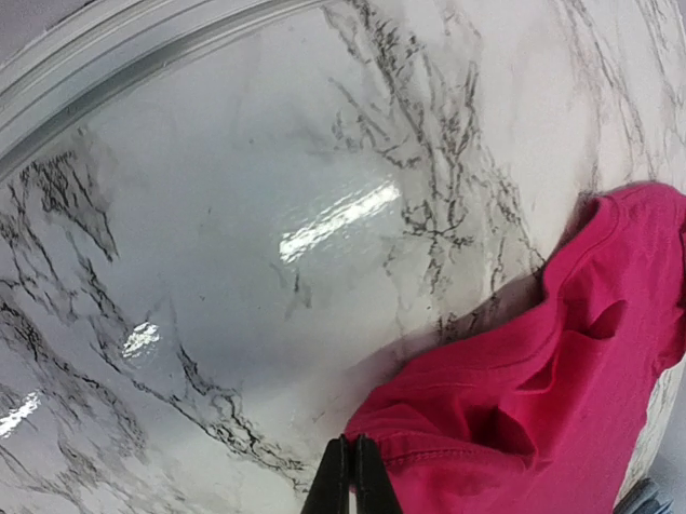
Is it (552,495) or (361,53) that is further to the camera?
(552,495)

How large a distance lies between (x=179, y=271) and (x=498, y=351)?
0.454 ft

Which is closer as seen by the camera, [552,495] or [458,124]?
[458,124]

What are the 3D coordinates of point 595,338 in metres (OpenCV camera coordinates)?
(0.147, 0.047, 0.173)

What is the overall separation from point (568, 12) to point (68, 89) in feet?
0.766

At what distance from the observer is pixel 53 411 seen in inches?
4.14

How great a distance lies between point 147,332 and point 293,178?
7.4 centimetres

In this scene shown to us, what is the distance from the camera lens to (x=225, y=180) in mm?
112

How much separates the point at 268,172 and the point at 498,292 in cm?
11.9

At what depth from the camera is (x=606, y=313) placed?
17.4 cm

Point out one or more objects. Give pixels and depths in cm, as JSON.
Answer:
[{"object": "garment", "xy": [537, 409], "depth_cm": 17.5}, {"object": "metal rail", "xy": [106, 64], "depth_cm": 8.9}]

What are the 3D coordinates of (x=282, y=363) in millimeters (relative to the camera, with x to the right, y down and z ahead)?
(-23, 41, 134)

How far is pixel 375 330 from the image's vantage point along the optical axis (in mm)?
145

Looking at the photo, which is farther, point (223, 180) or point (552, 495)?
point (552, 495)

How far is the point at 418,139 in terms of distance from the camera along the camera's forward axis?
0.131 m

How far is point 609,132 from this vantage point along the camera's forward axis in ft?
0.563

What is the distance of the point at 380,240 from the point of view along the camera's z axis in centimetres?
13.6

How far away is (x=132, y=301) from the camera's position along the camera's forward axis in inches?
4.32
